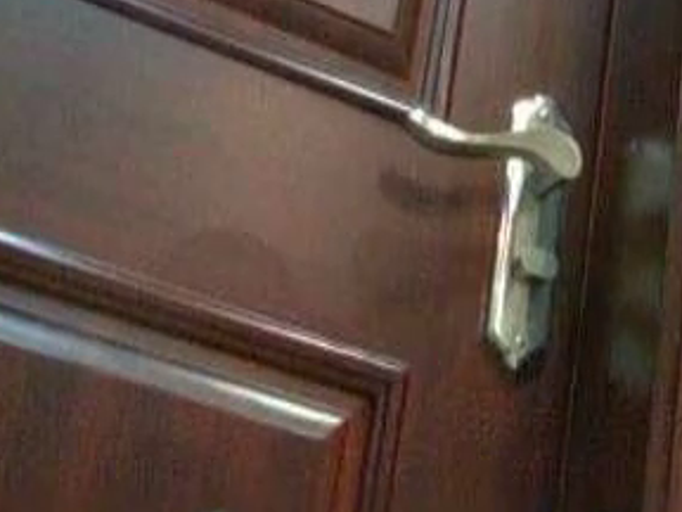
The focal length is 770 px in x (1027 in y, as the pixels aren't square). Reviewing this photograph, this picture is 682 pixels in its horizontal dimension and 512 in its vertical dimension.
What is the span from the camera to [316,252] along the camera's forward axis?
19.50 inches

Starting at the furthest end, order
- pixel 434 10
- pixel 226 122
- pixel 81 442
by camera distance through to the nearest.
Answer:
pixel 434 10 → pixel 226 122 → pixel 81 442

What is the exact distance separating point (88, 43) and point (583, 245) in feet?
1.12

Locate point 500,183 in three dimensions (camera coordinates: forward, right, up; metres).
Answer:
(0.531, 0.111, 0.037)

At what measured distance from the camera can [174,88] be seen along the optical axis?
0.49 meters

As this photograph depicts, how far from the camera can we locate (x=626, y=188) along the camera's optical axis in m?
0.51

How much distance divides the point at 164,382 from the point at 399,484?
0.15 meters

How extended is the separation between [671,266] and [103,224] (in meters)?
0.34

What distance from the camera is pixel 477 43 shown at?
1.798 feet

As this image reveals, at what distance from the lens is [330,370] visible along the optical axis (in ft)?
1.60

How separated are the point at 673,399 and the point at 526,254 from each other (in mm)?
122

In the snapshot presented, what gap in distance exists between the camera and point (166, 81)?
49.1 cm

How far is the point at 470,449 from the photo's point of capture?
1.638 ft

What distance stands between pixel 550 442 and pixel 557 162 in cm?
14.1

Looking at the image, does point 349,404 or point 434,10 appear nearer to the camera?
point 349,404

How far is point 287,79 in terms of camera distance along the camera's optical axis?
1.669 feet

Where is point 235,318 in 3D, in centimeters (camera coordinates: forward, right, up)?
(47.6, -6.5, -2.9)

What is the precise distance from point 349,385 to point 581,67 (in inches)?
9.79

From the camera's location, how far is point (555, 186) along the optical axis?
511 millimetres

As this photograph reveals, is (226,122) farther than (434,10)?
No

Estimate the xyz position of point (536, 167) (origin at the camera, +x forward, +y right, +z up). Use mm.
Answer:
(500, 128, 43)

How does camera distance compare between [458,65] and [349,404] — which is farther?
[458,65]

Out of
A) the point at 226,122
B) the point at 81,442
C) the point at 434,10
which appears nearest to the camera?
the point at 81,442
